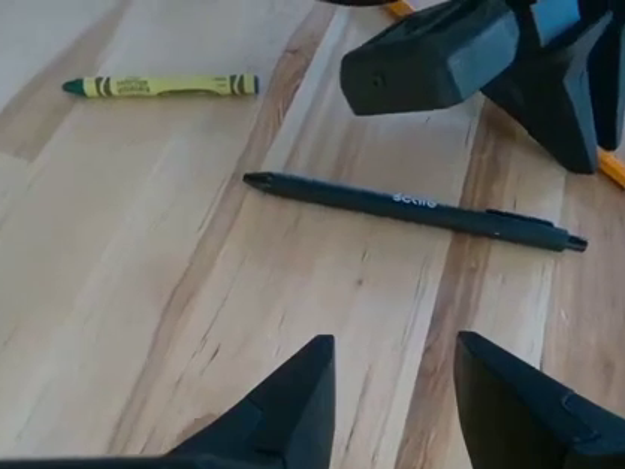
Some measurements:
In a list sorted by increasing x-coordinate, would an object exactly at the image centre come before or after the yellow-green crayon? after
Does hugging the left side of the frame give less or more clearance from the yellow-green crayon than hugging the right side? less
